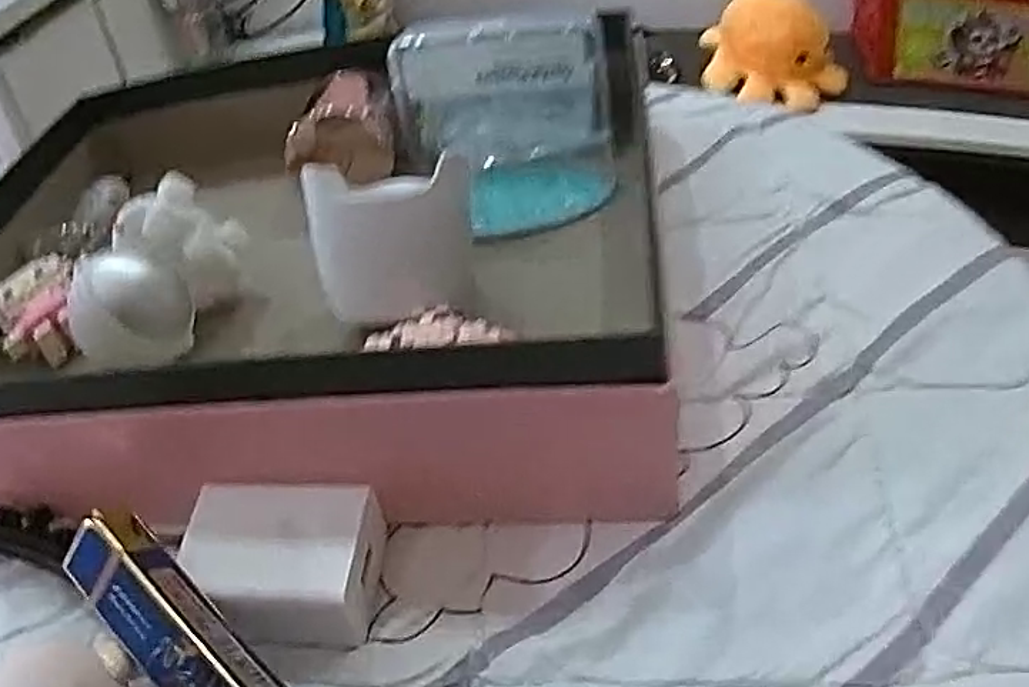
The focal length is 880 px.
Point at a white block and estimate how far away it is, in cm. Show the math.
Position in the image: (289, 560)
Edges: (278, 642), (284, 487)
Size in the image = √((284 - 278)² + (642 - 487)²) = 155 px
Physical size ≈ 4.1 cm
Distance = focal length × physical size / size in the image = 880 × 4.1 / 155 = 23.3 cm
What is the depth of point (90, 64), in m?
1.13
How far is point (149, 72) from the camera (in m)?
1.27
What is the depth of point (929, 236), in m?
0.29
